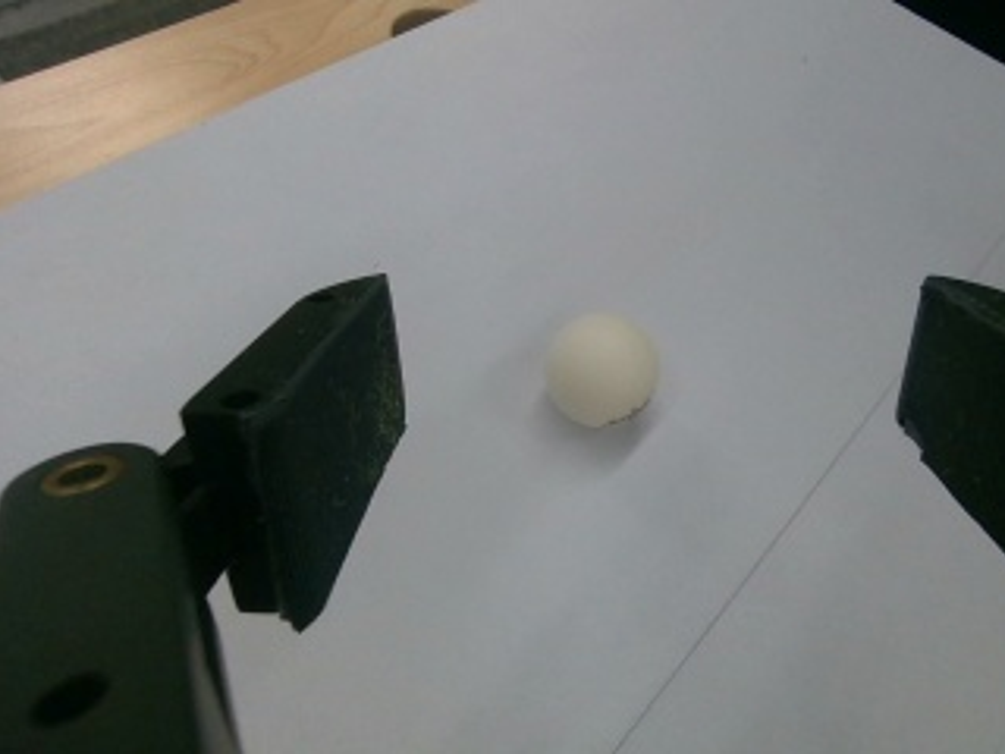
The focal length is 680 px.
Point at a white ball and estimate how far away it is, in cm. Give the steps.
Pixel: (601, 362)
Edges: (603, 315), (603, 425)
Size in the image = 425 - 315 = 110 px
Actual size ~ 3.7 cm
Distance from the camera = focal length * actual size / size in the image = 680 * 3.7 / 110 = 22.9 cm
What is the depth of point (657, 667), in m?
0.209
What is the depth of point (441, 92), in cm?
33.7
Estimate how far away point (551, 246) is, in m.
0.294
